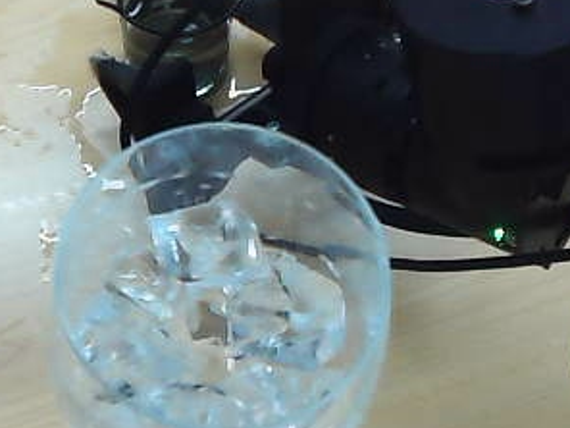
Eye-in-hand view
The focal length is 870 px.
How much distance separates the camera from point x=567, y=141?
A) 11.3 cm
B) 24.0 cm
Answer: B)
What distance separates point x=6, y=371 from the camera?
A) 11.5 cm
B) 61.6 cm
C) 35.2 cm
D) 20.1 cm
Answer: C)
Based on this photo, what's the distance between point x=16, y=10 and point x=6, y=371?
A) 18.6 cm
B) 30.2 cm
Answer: A)
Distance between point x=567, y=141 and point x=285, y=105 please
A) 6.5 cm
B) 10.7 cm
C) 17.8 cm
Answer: B)
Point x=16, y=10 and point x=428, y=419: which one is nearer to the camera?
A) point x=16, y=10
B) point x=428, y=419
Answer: B)
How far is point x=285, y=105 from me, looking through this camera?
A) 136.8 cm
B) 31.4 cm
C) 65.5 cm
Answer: B)
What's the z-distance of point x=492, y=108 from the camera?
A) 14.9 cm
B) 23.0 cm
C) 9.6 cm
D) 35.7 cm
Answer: B)
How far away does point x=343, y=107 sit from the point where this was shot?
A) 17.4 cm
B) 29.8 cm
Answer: B)
